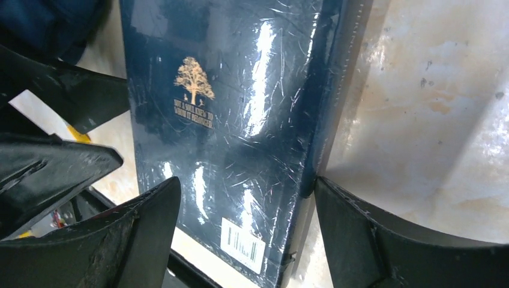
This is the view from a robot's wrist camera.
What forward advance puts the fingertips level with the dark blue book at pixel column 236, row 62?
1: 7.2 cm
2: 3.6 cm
2: 3.6 cm

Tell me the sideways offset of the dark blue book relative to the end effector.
0.5 cm to the left

